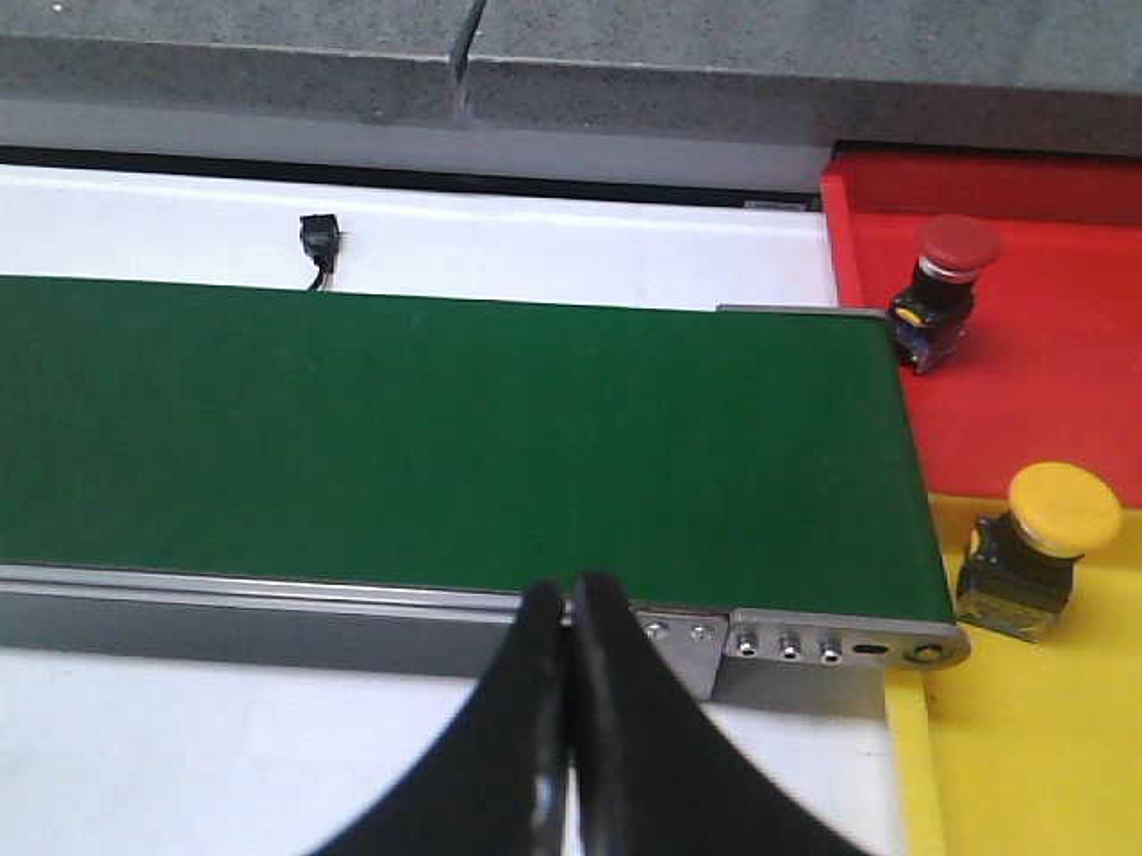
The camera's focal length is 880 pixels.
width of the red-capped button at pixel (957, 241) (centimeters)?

approx. 3.6 cm

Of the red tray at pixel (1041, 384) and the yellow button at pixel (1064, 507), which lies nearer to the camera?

the yellow button

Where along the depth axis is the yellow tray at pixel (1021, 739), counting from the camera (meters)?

approx. 0.339 m

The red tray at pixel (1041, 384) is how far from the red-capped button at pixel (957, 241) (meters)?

approx. 0.100 m

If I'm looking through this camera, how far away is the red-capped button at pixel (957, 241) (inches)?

approx. 16.3 in

